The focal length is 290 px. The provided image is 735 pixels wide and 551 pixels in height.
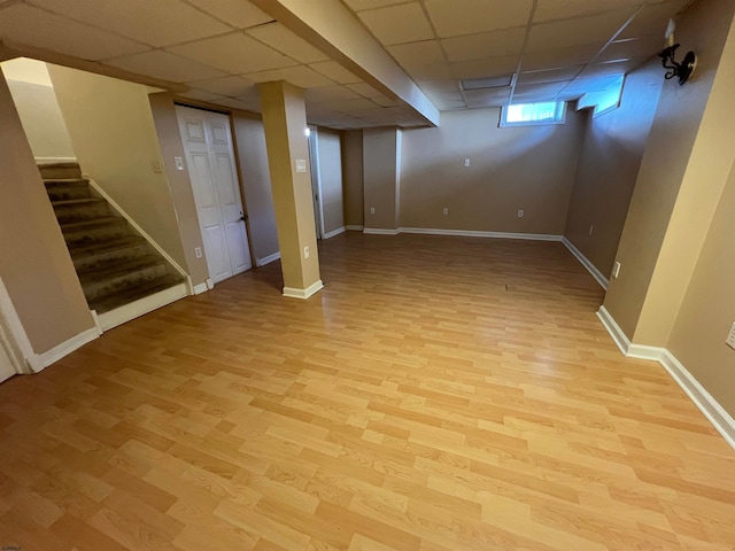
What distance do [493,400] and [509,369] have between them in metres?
0.39

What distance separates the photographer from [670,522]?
3.93ft

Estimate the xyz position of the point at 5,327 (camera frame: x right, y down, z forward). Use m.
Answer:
(-2.60, 0.37, 2.11)

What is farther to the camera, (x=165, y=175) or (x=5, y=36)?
(x=165, y=175)

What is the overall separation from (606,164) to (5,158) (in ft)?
20.2

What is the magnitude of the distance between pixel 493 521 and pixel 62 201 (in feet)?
16.7

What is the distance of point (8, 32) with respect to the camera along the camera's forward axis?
1673mm

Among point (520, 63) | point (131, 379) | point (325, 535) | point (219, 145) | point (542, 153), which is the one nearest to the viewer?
point (325, 535)

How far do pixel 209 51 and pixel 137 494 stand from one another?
2637 millimetres

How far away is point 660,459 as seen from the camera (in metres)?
1.46

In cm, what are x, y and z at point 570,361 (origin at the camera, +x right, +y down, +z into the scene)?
(155, 65, 224)

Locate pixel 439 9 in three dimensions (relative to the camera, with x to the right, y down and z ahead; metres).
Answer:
(0.48, -1.78, 1.96)

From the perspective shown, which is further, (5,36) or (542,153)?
(542,153)

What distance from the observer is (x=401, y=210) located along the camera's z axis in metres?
6.81

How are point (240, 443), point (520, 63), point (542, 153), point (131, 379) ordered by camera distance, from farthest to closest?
point (542, 153) > point (520, 63) > point (131, 379) > point (240, 443)

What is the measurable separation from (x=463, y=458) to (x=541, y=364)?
112 centimetres

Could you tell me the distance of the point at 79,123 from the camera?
3.53 meters

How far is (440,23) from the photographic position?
84.6 inches

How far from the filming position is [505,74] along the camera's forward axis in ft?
11.1

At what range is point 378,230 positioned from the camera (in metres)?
6.91

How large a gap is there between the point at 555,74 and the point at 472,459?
4181mm

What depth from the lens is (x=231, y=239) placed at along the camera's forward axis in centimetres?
424

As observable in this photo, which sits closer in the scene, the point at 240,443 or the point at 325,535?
the point at 325,535
